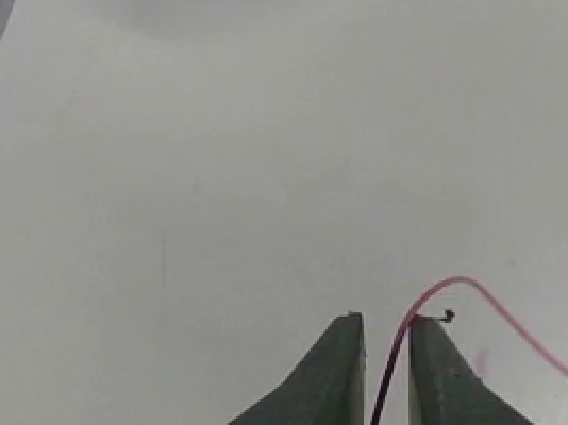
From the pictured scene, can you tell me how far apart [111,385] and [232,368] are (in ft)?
0.181

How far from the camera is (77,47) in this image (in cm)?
40.5

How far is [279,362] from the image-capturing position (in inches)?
13.91

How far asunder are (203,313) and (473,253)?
0.119 meters

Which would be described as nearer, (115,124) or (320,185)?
(320,185)

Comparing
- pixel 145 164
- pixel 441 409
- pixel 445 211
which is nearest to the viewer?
pixel 441 409

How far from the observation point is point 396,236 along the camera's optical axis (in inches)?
13.76

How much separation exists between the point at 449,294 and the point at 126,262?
14.3 centimetres

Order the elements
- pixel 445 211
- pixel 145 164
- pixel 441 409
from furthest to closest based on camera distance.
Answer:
pixel 145 164, pixel 445 211, pixel 441 409

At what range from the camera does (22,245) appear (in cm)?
39.4

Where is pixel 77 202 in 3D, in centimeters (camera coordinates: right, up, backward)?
(-9.2, 0.4, -39.1)

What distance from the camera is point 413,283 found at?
1.129 feet

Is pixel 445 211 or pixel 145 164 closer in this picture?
pixel 445 211

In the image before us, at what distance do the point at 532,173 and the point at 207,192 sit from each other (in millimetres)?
141

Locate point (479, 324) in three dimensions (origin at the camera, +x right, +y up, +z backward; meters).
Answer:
(0.080, -0.046, -0.334)

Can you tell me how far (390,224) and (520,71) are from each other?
0.086 metres

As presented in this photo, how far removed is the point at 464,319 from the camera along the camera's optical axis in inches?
13.23

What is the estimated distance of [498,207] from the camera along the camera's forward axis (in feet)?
1.117

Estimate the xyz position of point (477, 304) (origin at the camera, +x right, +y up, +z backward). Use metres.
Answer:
(0.080, -0.038, -0.336)

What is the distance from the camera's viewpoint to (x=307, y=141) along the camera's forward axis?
367 millimetres

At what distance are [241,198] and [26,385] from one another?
0.126 metres

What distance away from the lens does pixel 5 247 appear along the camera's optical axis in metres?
0.397
